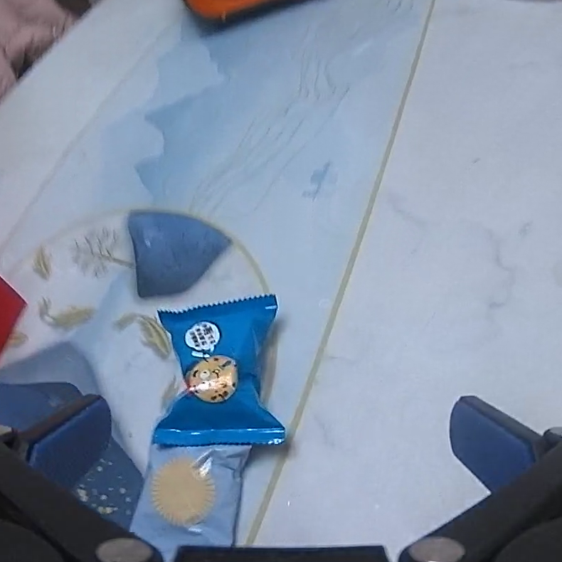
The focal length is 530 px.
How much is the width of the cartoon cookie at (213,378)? 2.6 centimetres
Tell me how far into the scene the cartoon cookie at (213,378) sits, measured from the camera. 25.7 centimetres
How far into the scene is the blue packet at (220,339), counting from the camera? 27.4 centimetres
